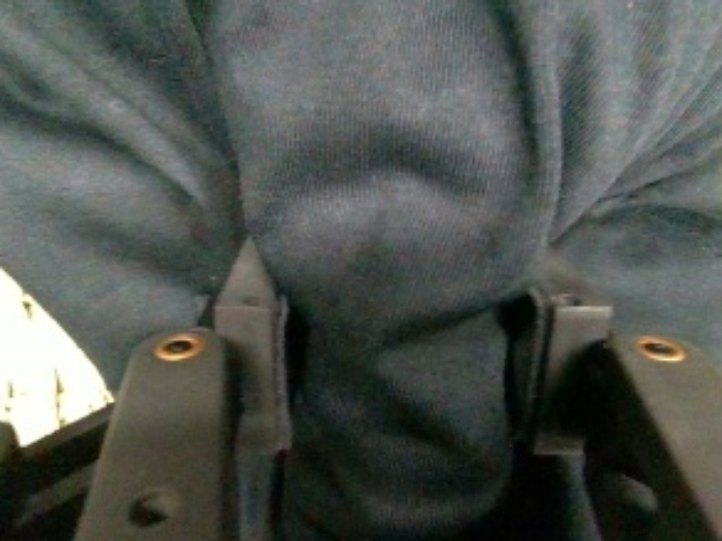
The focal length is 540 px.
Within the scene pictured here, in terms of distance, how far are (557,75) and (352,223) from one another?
0.126ft

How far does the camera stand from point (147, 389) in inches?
2.52

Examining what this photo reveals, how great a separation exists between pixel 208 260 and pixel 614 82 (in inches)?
2.80

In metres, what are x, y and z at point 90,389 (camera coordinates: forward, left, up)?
(0.110, 0.056, -0.024)

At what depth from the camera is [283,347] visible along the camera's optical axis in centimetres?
8.0

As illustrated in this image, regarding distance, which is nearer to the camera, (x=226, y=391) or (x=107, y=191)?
(x=226, y=391)

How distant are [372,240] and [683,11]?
0.062 meters

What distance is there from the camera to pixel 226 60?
0.274 feet

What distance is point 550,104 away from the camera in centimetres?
8.0

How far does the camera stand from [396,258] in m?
0.080

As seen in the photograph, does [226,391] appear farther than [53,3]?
No

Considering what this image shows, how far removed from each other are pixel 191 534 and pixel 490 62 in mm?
71

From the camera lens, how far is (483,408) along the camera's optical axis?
8.7 centimetres

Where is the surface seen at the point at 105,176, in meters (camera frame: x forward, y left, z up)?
(0.089, 0.043, 0.016)

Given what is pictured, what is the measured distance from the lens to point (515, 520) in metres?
0.091

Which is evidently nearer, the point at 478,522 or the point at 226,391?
the point at 226,391

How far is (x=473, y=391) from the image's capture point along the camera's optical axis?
0.283ft

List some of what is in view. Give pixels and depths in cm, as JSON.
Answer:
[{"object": "dark garment", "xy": [377, 216], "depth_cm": 8.0}]
